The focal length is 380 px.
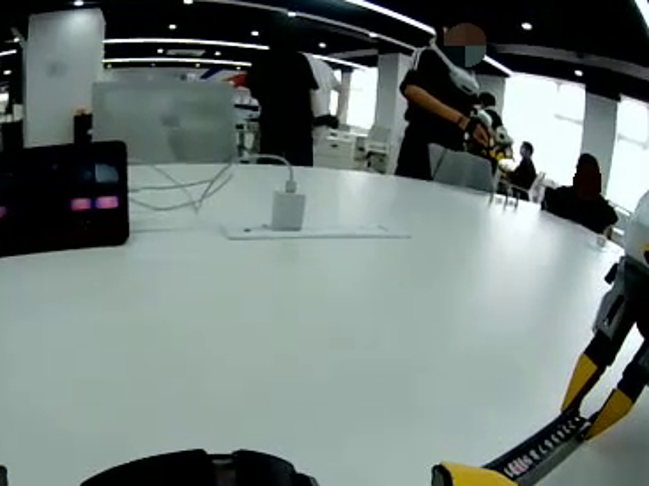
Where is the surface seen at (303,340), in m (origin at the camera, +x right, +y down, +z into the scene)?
(-0.016, 0.075, 0.284)

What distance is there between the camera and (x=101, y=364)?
204mm

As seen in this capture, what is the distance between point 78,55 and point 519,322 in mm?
4861

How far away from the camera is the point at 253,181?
863 millimetres

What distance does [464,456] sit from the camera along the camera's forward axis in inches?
7.71

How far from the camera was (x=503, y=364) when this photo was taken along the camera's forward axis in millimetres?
302

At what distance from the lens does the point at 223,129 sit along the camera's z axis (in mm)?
1095

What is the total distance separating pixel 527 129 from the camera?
16.877 ft

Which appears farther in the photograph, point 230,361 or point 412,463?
point 230,361

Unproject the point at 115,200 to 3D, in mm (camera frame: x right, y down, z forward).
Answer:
(-249, -59, 403)

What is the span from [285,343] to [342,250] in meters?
0.24

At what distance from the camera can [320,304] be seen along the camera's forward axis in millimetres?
343

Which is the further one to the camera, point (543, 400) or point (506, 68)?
point (506, 68)

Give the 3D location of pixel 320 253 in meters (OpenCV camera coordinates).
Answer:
(-0.004, 0.013, 0.470)

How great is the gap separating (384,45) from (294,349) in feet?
22.23

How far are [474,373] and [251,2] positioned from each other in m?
5.03

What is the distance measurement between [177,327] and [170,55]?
6.31 m

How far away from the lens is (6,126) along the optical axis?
10.979ft

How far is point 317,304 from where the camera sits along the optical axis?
34.1cm

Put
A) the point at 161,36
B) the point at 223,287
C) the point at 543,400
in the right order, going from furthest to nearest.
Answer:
the point at 161,36 → the point at 223,287 → the point at 543,400

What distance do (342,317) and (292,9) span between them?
5.13 meters

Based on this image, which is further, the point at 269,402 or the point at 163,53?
the point at 163,53

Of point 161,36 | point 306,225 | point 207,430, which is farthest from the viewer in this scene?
point 161,36
